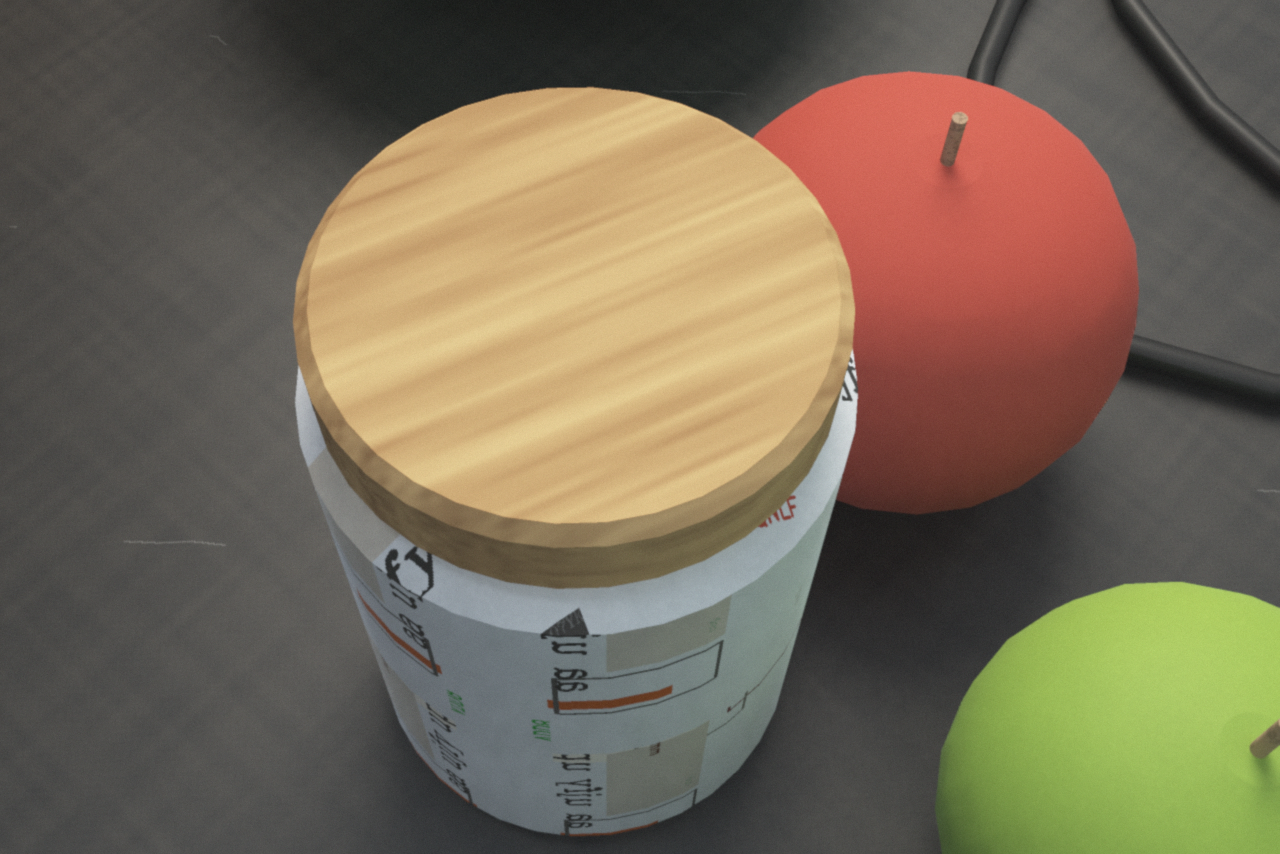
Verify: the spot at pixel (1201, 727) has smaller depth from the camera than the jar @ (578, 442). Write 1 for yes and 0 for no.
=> 0
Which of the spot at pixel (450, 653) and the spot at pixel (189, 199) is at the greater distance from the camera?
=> spot at pixel (189, 199)
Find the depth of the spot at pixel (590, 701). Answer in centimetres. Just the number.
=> 19.7
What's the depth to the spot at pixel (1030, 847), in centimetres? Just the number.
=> 20.7
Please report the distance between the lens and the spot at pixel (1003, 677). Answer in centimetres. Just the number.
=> 22.5
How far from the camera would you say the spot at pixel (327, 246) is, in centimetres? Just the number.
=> 18.1
